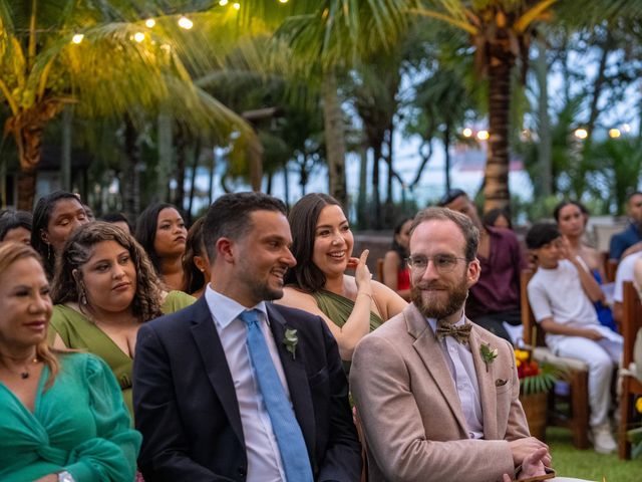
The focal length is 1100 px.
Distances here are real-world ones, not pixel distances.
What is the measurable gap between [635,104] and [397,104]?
415 inches

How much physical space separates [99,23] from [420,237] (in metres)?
9.33

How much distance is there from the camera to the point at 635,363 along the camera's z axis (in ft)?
25.5

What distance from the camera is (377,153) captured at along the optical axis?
31500 millimetres

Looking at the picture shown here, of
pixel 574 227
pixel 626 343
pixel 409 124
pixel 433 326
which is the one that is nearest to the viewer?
pixel 433 326

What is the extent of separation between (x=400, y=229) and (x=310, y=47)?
309 centimetres

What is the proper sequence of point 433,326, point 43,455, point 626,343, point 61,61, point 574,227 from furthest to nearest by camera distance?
point 61,61 > point 574,227 > point 626,343 > point 433,326 > point 43,455

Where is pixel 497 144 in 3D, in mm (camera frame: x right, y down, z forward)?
(2395, -1317, 15031)

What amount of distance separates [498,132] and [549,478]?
11118mm

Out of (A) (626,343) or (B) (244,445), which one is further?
(A) (626,343)

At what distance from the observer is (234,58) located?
2166 centimetres

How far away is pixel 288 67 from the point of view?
18156 millimetres

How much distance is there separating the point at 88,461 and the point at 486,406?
1563 mm

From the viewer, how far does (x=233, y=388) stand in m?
3.95

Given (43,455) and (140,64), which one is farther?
(140,64)

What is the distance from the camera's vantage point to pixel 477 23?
45.8ft

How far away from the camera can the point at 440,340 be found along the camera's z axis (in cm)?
434

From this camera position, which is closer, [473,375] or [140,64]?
[473,375]

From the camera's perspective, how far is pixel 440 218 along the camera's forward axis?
445 centimetres

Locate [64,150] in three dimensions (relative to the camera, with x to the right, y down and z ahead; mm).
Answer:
(-6242, -2211, 26906)

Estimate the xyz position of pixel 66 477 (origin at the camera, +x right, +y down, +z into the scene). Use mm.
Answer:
(-839, 780, 3646)

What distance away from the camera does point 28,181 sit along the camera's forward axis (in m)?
14.2

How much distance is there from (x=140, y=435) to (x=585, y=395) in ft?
17.9
